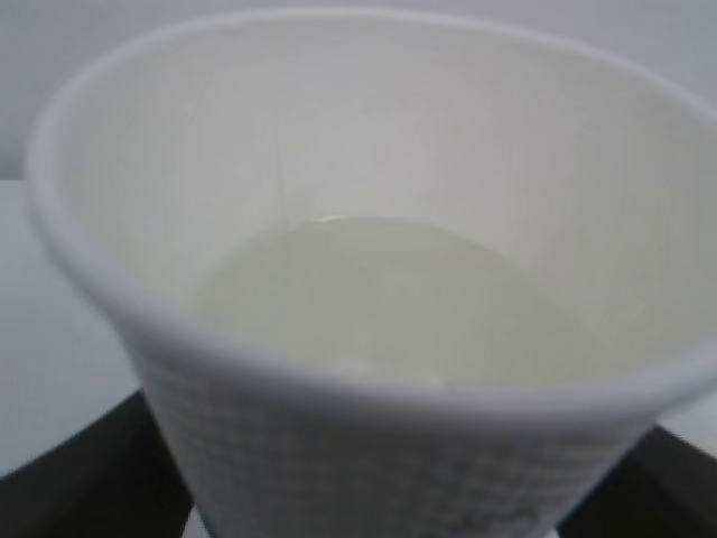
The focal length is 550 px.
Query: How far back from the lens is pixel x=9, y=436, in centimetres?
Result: ~15.8 centimetres.
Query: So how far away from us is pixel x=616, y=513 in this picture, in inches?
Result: ~3.0 inches.
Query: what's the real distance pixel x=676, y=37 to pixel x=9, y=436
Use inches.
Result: ~12.3 inches.
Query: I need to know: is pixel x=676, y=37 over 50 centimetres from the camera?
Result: No.
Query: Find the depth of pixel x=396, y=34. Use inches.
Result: ~4.3 inches.
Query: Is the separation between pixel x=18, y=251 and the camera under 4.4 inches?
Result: No.
